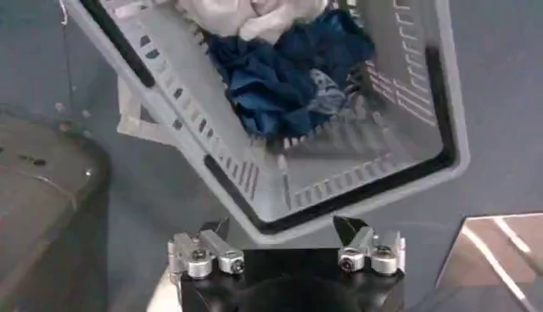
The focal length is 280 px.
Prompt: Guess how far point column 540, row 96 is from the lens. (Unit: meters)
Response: Estimated at 0.628m.

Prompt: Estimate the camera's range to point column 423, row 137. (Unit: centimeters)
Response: Its depth is about 40.3cm.

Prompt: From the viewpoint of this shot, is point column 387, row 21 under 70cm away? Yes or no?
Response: yes

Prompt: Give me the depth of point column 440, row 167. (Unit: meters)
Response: Estimated at 0.374m.

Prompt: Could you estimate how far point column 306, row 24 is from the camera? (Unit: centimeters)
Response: About 44.0cm from the camera.

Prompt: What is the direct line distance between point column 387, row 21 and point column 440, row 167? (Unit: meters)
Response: Close to 0.211m.

